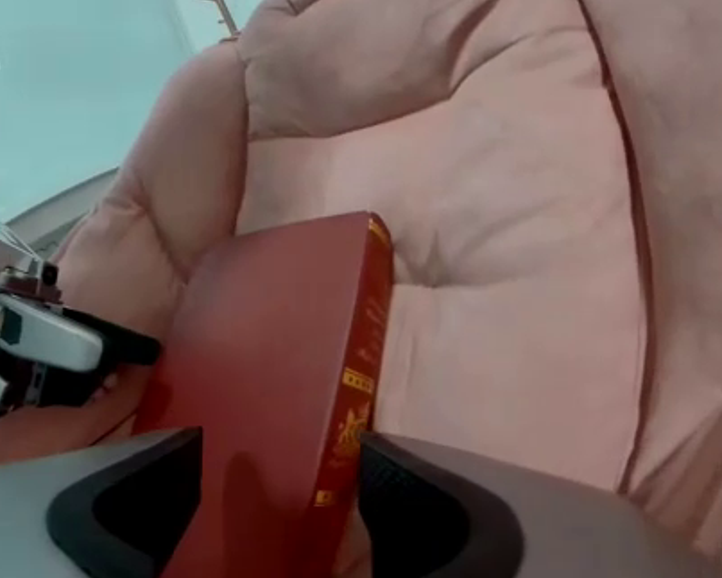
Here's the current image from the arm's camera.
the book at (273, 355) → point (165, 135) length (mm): 315
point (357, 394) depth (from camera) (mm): 143
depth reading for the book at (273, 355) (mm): 152
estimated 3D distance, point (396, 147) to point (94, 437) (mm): 401
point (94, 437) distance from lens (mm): 166
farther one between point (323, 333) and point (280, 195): point (280, 195)
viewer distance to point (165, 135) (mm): 254
